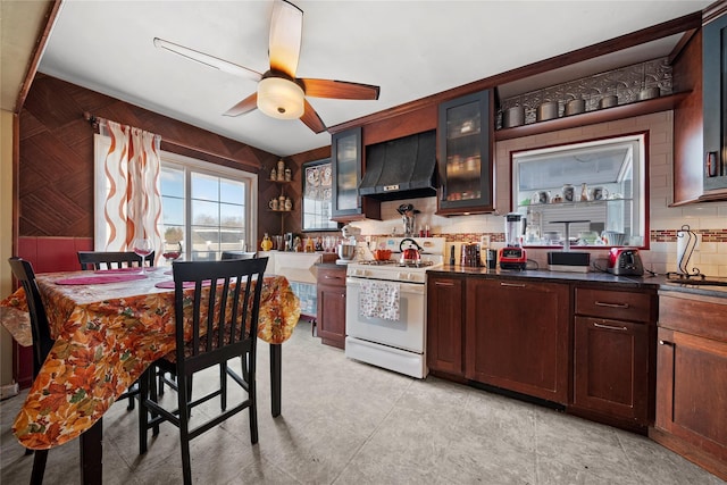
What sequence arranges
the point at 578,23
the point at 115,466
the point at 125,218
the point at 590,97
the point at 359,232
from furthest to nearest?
the point at 359,232 → the point at 125,218 → the point at 590,97 → the point at 578,23 → the point at 115,466

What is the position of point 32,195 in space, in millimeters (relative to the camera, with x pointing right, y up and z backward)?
(-2647, 372, -2182)

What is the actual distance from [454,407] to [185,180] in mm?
3697

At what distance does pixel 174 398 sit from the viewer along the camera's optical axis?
6.45 feet

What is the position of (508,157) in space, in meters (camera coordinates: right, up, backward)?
(1.37, 0.81, -2.58)

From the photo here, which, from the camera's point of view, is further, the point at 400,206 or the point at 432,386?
the point at 400,206

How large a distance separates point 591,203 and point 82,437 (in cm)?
340

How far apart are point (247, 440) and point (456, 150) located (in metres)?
2.73

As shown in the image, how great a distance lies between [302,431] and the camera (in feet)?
5.41

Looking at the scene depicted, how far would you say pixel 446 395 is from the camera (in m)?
2.06

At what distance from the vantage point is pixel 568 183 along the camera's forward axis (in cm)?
237

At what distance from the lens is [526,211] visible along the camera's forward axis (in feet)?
8.28

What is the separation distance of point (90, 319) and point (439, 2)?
2.32m

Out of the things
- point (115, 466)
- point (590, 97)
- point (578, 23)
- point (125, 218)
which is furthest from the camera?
point (125, 218)

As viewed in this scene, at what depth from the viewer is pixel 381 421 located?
175 cm

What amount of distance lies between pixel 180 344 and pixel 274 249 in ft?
10.2

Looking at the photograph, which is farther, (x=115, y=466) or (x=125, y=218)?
(x=125, y=218)

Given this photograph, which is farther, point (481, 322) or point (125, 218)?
point (125, 218)

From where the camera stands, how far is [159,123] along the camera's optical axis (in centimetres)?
295

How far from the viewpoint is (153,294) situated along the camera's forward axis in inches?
46.0

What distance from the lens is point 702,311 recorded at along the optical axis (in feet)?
4.55

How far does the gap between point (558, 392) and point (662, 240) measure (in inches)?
54.2

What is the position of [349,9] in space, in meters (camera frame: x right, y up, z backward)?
(-0.09, 1.41, -1.65)
